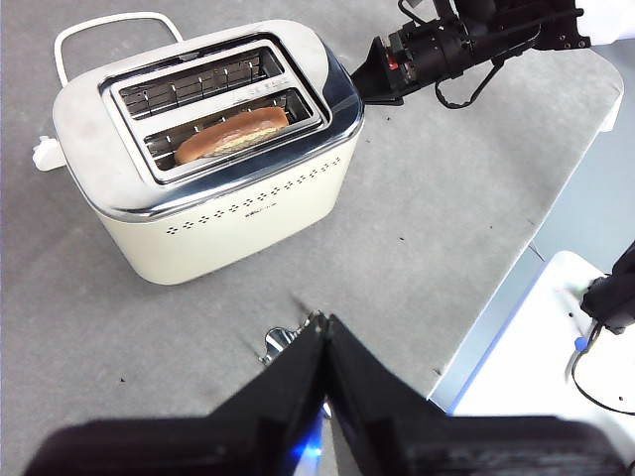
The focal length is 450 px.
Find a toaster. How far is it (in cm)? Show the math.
Position in the image: (184, 220)
Opposite edges: (87, 199), (351, 83)
Apparent span = √((351 − 87)² + (199 − 83)²) = 288 px
True span ≈ 24.4 cm
Depth = focal length × true span ÷ apparent span = 450 × 24.4 ÷ 288 = 38.1 cm
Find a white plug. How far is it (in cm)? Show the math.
Position in the image: (50, 158)
Opposite edges: (41, 136), (52, 169)
Apparent span = √((52 − 41)² + (169 − 136)²) = 35 px
True span ≈ 3.9 cm
Depth = focal length × true span ÷ apparent span = 450 × 3.9 ÷ 35 = 50.1 cm
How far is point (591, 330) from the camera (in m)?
0.56
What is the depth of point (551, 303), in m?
0.57
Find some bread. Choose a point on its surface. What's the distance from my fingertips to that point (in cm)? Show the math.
Where the fingertips would meet: pixel (328, 346), depth ≈ 12.3 cm
Bread: pixel (248, 128), depth ≈ 35.9 cm
Forward = object depth − fingertip depth = 35.9 − 12.3 = 23.6 cm
Right of the fingertips ≈ -6.2 cm
Down from the fingertips ≈ -11.8 cm
Distance = √(forward² + right² + down²) = √(23.6² + (-6.2)² + (-11.8)²) = 27.1 cm
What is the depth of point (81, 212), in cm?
51.9
